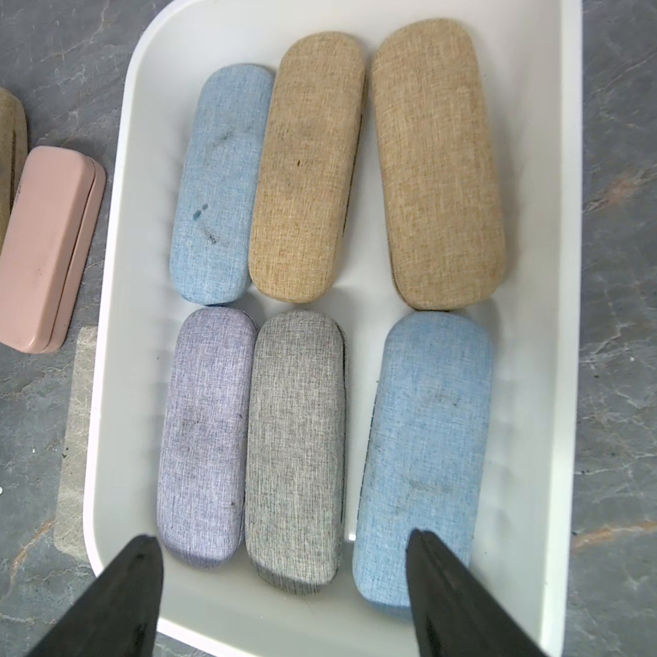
where's the blue case at (208,258) from the tool tip, lateral vertical and depth
A rough figure will do.
2 in to the left, 1 in up, 8 in forward
If the end effector travels 24 in straight along where it's pointed, does it stop short of the smooth pink case at (51,225)?
no
What about the woven grey case at (296,399), within 2 in of the jaw tips?
no
Tell me the sideways offset of the smooth pink case at (51,225) relative to the end effector. A rough figure will do.
8 in to the left
